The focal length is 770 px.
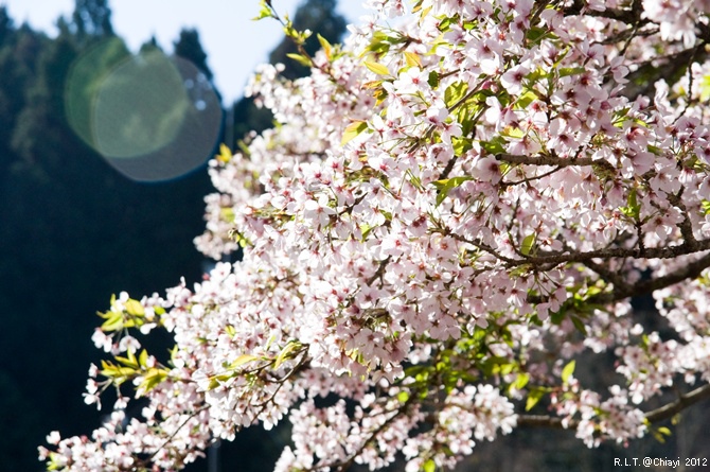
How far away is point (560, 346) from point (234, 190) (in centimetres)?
297

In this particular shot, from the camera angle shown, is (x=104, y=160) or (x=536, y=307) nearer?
(x=536, y=307)

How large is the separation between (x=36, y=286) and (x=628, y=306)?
1493 centimetres

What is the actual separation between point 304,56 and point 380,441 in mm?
1988

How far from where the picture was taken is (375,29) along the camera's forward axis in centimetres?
272

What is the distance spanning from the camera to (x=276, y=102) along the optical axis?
4.34m

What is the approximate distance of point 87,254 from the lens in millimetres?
16906

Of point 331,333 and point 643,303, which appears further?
point 643,303

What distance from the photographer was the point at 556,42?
109 inches

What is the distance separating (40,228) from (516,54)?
16.6 metres

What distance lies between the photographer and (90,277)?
16.7 m

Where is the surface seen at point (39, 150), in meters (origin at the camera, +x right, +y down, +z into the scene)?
(-7.36, -2.00, 18.00)

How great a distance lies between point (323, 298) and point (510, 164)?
26.8 inches

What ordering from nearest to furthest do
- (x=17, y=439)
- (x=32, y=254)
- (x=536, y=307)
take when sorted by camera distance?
1. (x=536, y=307)
2. (x=17, y=439)
3. (x=32, y=254)

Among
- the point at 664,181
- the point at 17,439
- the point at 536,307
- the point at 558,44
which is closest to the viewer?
the point at 664,181

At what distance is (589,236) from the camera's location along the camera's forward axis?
2.96m

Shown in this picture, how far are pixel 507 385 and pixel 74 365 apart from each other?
13.7 meters

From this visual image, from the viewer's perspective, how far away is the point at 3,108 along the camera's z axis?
19359 millimetres

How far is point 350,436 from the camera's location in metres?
4.05

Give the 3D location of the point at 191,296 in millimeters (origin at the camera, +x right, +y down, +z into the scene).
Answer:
(-701, 259, 3305)

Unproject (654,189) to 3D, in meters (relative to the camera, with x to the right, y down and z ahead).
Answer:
(0.79, -0.12, 2.05)

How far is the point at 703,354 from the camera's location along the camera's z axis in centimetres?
424

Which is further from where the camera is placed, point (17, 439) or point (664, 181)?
point (17, 439)
